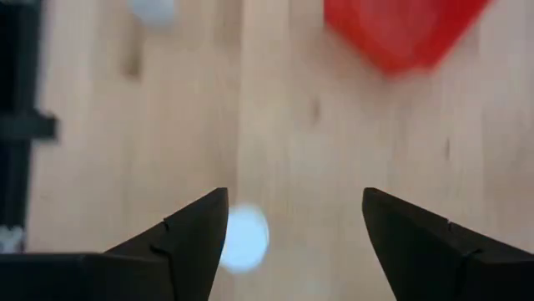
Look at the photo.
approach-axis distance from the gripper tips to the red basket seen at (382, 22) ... 160 millimetres
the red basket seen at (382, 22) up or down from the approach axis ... Up
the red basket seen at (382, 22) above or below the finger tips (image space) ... Above
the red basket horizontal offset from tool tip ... Right 88 millimetres
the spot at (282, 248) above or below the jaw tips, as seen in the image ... Below
